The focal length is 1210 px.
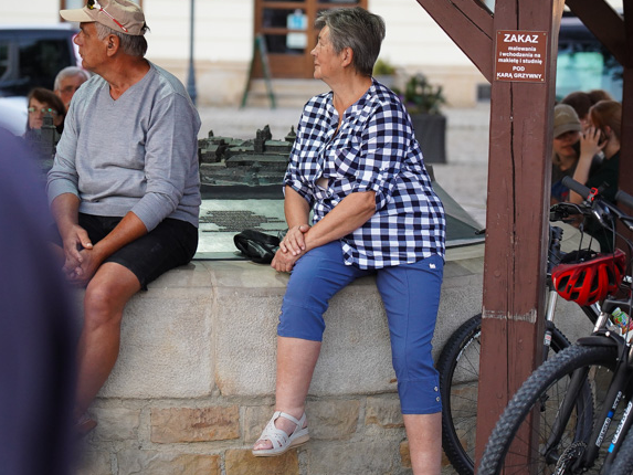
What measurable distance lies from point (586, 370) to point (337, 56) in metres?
1.40

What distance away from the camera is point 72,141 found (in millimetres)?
4537

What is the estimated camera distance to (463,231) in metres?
5.49

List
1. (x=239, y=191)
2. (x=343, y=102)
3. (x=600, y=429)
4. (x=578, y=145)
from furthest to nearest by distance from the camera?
(x=578, y=145)
(x=239, y=191)
(x=343, y=102)
(x=600, y=429)

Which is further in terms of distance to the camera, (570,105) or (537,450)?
(570,105)

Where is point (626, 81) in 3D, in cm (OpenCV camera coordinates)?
(149, -75, 575)

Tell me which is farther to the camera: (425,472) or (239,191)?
(239,191)

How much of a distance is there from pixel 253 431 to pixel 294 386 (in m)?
0.33

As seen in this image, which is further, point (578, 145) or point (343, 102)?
point (578, 145)

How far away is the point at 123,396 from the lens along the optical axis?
4370mm

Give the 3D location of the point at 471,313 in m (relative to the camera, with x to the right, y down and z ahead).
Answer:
(0.60, 0.29, 4.69)

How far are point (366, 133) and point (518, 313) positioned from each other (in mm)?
851

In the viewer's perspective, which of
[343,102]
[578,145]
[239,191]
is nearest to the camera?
[343,102]

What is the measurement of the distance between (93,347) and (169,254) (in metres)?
0.45

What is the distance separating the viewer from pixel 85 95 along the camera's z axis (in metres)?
4.57

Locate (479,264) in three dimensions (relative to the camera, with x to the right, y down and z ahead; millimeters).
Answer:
(659, 109, 4869)

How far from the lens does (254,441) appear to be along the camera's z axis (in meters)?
4.45

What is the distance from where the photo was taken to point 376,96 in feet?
14.0

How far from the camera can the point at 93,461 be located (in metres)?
4.19

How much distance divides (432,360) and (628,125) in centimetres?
207

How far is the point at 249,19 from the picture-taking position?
2489 cm

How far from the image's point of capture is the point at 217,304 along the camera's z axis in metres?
4.34

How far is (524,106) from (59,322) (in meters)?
2.85
